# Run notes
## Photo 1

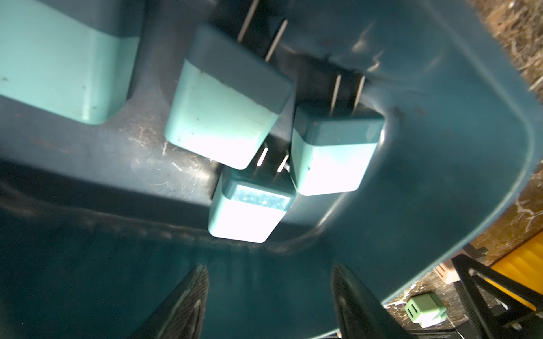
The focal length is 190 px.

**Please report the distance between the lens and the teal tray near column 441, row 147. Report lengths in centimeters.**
9.7 cm

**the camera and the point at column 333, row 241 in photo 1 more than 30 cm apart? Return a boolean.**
false

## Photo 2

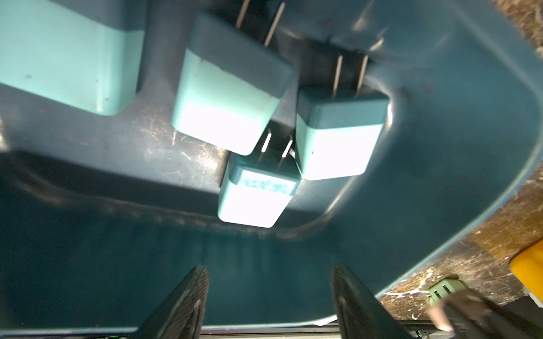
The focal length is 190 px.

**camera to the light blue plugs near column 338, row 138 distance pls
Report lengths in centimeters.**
9.6 cm

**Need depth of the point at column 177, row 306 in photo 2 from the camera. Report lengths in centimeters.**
6.8 cm

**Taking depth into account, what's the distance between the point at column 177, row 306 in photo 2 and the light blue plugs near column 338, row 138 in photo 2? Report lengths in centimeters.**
9.5 cm

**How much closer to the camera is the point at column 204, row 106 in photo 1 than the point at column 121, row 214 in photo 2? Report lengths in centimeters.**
5.6 cm

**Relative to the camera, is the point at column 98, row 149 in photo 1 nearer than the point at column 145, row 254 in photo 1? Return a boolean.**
true

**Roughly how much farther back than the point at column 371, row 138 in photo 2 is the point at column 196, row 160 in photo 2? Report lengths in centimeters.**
2.3 cm

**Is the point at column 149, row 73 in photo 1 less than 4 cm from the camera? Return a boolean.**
false

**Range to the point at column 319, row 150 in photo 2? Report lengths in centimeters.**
9.9 cm

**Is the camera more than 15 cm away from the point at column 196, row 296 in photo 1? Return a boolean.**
false

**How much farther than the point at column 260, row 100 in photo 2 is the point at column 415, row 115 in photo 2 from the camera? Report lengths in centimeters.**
3.2 cm

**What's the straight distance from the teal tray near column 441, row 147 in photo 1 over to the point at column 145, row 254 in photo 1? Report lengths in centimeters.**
18.0 cm

